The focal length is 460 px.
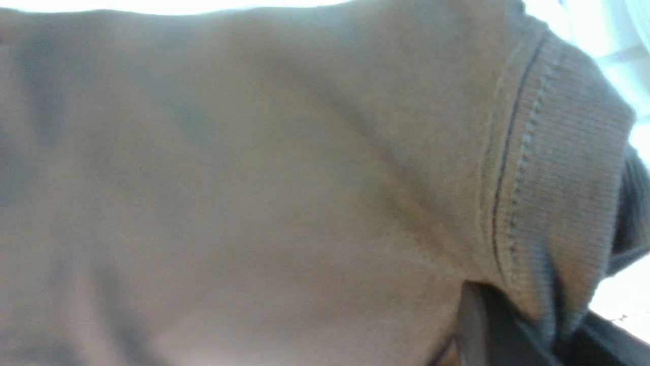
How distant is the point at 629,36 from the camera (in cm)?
25.4
